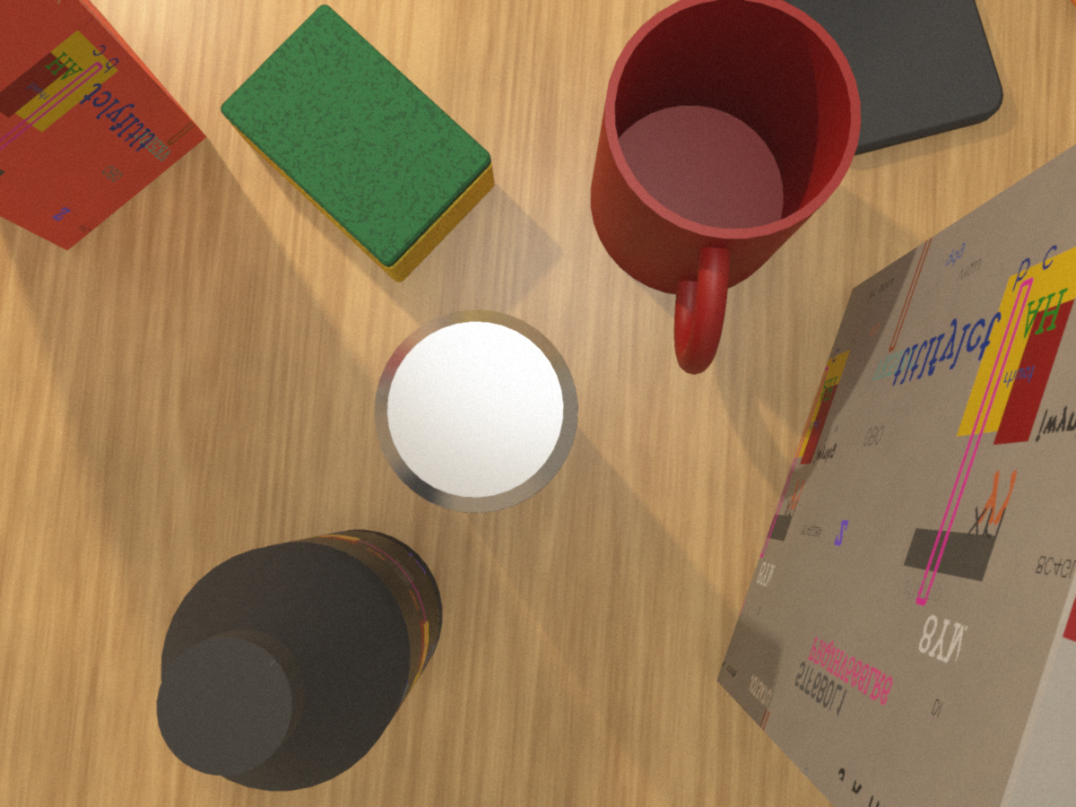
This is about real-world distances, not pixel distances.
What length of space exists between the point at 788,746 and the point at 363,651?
0.387ft

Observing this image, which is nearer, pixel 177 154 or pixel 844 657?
pixel 844 657

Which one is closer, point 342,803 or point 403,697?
point 403,697

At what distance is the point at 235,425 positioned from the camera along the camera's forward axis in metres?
0.39

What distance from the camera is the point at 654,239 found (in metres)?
0.33

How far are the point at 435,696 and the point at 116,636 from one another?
0.12m

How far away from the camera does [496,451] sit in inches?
10.17

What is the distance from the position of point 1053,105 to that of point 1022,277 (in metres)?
0.21

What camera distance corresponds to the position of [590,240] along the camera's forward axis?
1.310 feet

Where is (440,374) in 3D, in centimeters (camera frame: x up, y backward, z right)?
(0.7, -26.0, -2.5)

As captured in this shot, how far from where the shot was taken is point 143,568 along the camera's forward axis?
0.39 meters

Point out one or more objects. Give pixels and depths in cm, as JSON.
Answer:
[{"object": "bottle", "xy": [296, 657], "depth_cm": 24.2}, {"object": "mug", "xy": [718, 151], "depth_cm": 39.8}]

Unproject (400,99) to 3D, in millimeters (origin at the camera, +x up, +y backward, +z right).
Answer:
(111, -369, -50)

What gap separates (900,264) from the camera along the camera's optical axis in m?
0.34

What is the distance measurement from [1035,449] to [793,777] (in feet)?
0.74

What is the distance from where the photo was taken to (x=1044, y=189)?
0.24 meters

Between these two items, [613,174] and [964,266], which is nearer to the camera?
[964,266]

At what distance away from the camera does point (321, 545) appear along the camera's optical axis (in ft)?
0.95
